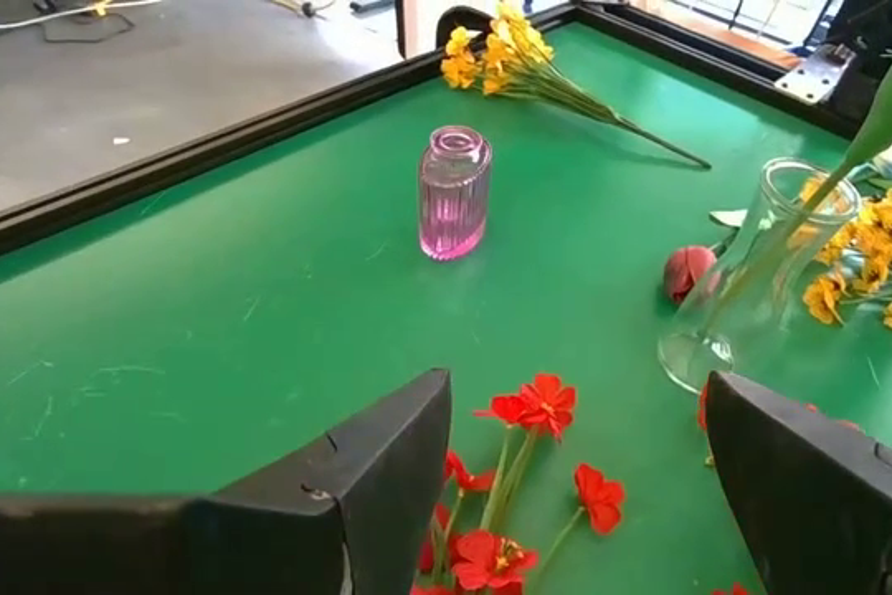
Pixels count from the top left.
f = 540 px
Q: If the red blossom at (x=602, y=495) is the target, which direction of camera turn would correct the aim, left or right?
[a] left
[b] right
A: b
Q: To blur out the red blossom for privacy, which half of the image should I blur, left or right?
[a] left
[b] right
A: b
